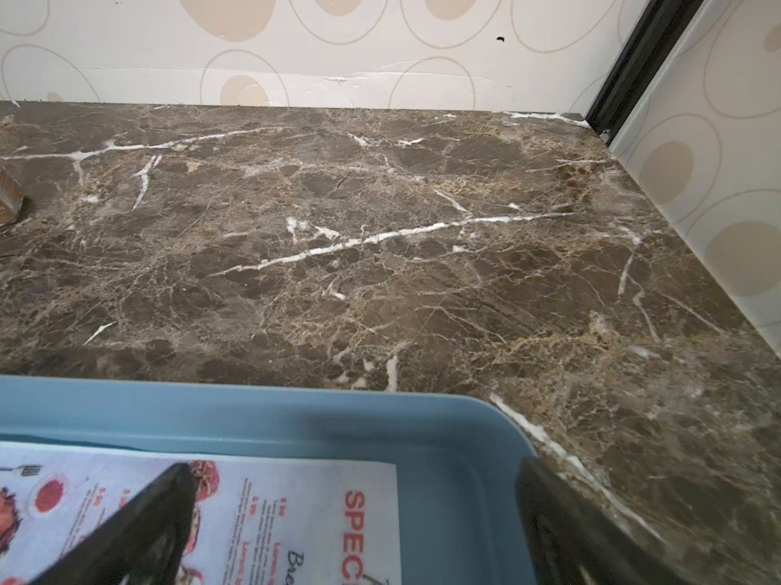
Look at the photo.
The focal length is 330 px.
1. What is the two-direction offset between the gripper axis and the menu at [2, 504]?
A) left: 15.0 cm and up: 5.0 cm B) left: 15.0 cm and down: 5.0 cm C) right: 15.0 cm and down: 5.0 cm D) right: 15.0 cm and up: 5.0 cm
B)
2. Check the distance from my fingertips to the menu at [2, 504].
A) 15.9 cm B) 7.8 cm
A)
